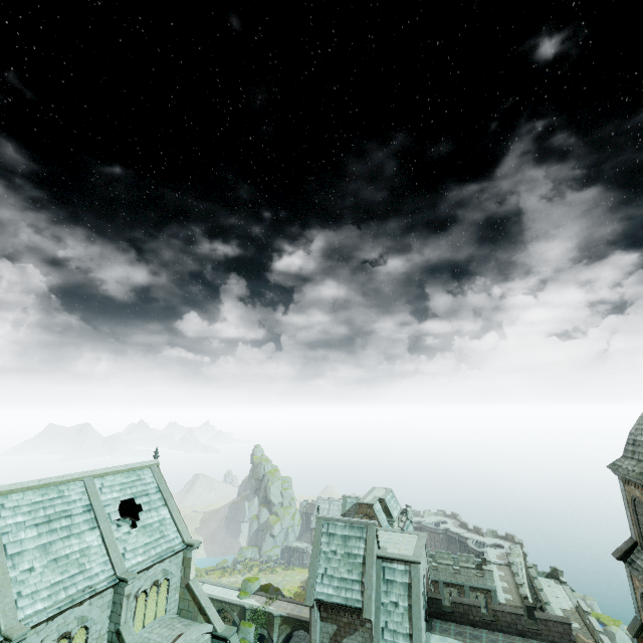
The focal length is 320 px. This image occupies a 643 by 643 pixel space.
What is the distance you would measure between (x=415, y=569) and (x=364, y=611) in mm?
5017

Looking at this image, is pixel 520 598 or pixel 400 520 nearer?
pixel 520 598

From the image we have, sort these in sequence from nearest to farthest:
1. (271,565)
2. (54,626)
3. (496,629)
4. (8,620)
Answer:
(8,620) < (54,626) < (496,629) < (271,565)

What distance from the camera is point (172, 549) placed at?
2469 centimetres

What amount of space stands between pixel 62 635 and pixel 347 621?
18819mm

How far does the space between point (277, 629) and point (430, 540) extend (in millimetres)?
40520

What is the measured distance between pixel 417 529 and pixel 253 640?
144 feet

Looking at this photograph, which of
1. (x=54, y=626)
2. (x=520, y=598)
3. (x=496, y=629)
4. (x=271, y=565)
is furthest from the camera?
(x=271, y=565)

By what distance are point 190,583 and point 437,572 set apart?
35.3m

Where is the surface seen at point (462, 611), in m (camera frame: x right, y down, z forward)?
(12.22, 25.09, 27.83)

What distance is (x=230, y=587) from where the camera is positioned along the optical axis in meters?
57.6

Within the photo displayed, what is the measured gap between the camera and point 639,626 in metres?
22.8

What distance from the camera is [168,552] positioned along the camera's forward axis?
24.2m

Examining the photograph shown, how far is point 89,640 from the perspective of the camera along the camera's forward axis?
62.2 ft

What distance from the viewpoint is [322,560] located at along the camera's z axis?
2741cm

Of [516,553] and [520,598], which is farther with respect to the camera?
[516,553]

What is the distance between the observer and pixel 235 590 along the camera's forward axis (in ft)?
187

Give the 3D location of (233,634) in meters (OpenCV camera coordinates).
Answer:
(-6.34, 22.59, 23.20)

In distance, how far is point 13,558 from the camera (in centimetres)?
1783

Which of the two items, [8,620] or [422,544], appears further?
[422,544]

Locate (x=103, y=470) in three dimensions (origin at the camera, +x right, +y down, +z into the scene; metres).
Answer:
(-17.11, 11.74, 25.30)

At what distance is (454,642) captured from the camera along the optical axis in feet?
83.9

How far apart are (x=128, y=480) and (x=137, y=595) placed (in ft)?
25.8
